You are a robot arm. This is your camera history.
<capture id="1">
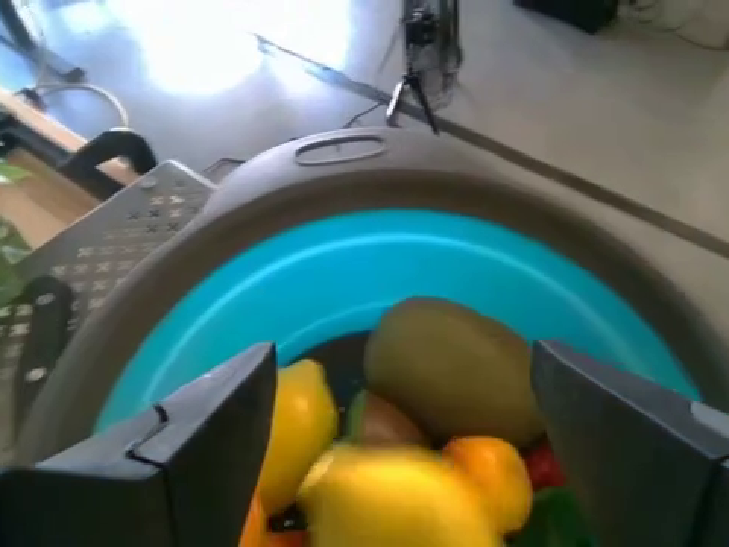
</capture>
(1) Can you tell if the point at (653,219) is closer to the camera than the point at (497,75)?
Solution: Yes.
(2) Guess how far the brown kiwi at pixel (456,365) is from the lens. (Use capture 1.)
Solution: About 0.166 m.
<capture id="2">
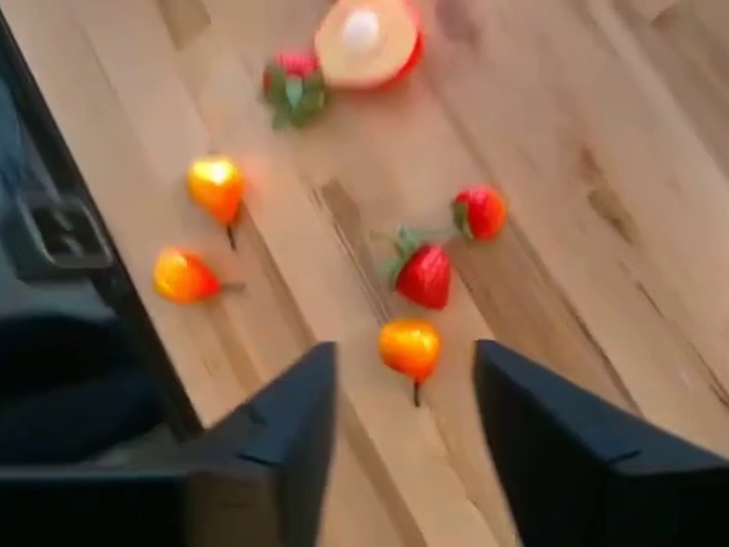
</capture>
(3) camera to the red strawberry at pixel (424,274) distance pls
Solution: About 0.238 m.
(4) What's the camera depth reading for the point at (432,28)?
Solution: About 0.263 m.
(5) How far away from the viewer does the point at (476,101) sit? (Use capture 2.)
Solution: About 0.257 m.
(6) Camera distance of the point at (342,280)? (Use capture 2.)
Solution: About 0.277 m.
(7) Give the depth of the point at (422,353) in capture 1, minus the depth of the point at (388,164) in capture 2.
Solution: -0.098 m.
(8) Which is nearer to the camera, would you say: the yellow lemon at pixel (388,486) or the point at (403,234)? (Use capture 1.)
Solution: The yellow lemon at pixel (388,486).
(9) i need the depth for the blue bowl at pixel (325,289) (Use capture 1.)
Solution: About 0.194 m.
